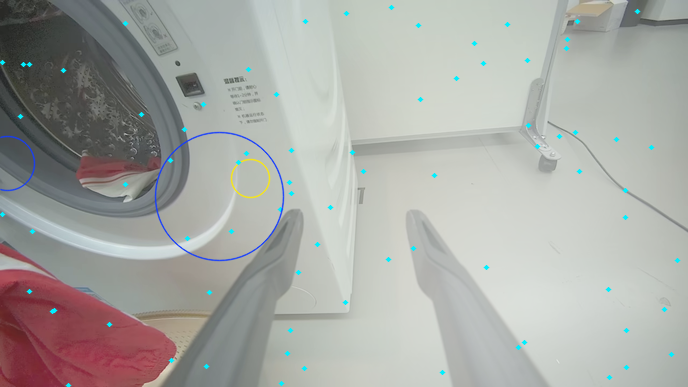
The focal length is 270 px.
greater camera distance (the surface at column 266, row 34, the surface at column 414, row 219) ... surface at column 266, row 34
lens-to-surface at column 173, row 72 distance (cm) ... 24.2
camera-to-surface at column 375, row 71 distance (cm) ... 77.2
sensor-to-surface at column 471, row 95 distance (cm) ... 79.7
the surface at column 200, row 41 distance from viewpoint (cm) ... 20.9
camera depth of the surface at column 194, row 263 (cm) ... 40.1
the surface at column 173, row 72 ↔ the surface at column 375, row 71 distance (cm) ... 63.9
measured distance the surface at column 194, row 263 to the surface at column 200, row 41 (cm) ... 32.1
